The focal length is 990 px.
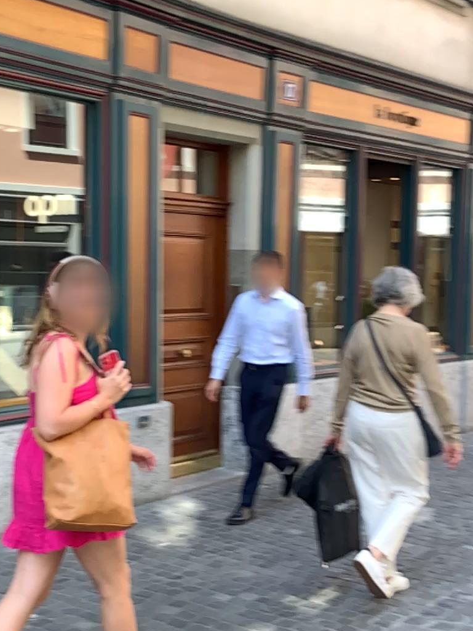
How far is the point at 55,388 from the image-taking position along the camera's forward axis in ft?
11.0

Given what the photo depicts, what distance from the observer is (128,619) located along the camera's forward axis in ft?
11.7

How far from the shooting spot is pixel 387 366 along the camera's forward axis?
4893 mm

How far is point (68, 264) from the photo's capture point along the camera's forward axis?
3425 millimetres

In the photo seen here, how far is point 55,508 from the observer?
3.25 m

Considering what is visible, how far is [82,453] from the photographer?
10.7ft

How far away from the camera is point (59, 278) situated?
3462mm

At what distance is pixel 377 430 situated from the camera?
4927 mm

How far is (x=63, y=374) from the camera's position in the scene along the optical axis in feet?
11.0
